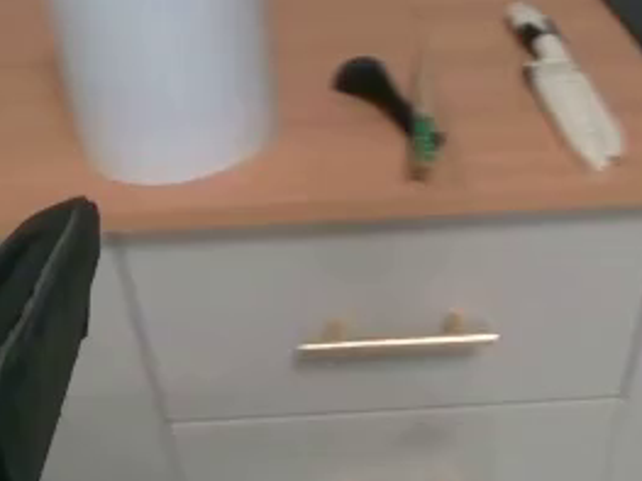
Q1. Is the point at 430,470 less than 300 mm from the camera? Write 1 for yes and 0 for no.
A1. 0

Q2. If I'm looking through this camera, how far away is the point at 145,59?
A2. The camera's distance to the point at 145,59 comes out to 475 mm.

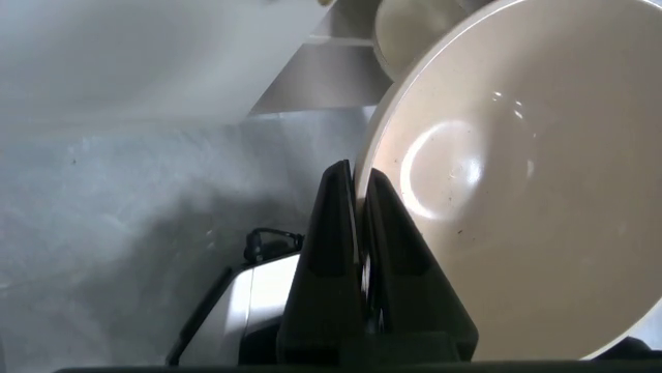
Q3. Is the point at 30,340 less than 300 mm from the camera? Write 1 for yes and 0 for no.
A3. 0

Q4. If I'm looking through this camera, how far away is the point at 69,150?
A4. The camera's distance to the point at 69,150 comes out to 612 mm.

